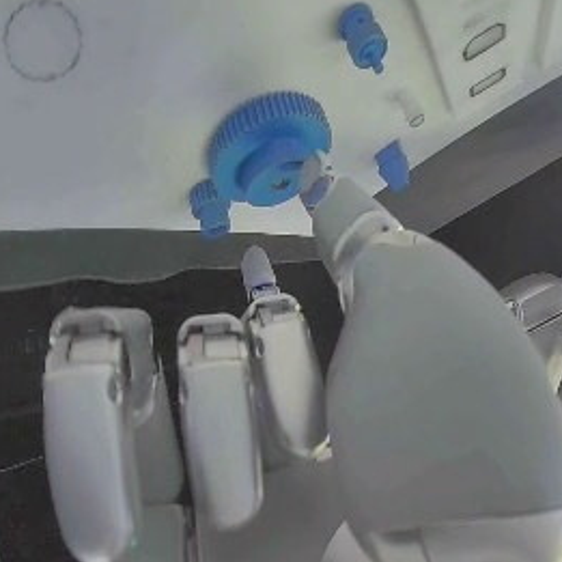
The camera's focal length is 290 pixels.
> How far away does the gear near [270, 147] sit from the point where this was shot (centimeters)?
12.3 cm.
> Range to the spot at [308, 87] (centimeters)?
11.7 cm.
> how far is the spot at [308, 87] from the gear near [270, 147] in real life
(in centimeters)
2.7 cm.
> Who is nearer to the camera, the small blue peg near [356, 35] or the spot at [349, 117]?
The small blue peg near [356, 35].
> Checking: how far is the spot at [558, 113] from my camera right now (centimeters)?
19.5 cm.
